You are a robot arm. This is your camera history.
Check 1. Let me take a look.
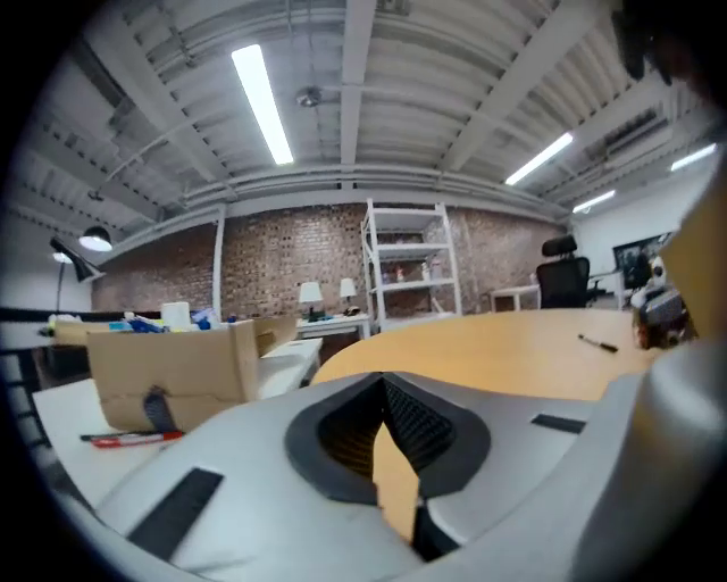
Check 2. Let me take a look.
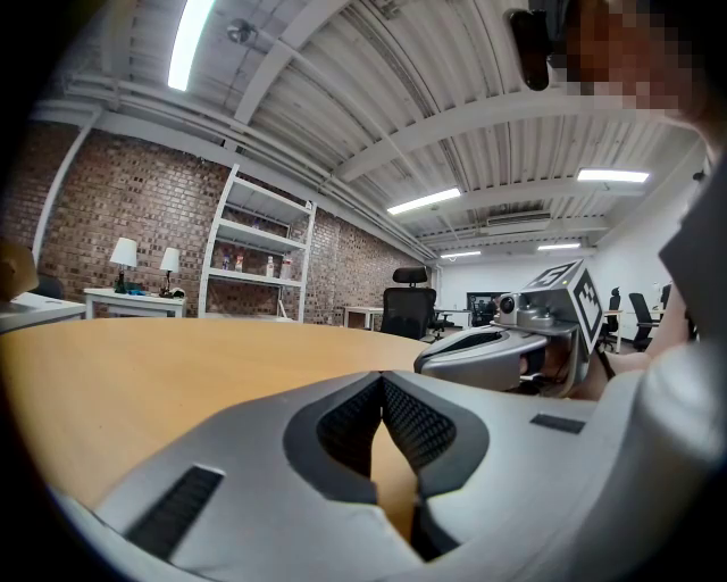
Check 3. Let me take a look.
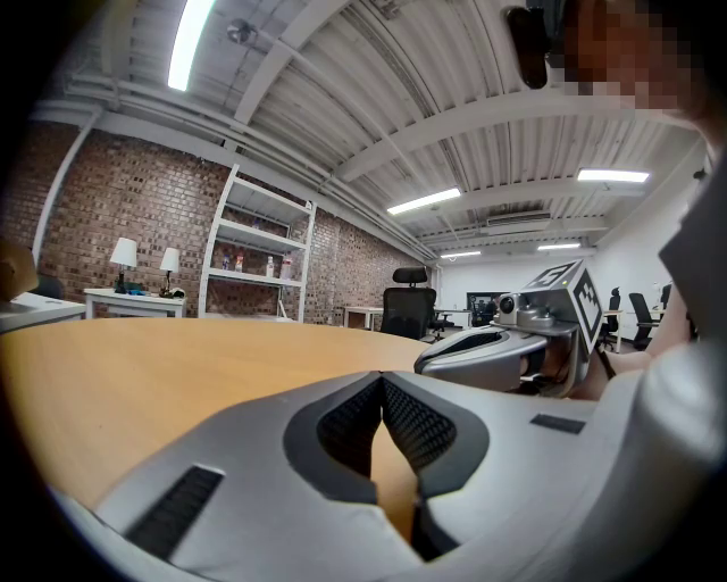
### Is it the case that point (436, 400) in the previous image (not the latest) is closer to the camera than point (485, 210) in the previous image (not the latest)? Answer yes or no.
yes

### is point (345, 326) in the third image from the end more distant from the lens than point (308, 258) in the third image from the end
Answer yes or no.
no

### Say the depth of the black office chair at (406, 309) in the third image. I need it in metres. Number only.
1.52

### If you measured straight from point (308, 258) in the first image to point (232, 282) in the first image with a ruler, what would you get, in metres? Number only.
1.15

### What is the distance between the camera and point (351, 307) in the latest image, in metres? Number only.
3.16

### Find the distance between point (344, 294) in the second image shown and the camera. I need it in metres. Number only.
3.21

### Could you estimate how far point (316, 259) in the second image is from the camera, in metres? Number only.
2.66

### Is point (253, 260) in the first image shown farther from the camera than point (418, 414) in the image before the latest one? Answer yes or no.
yes

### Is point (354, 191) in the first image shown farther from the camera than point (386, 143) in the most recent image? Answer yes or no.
yes

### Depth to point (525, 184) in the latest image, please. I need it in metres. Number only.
2.11

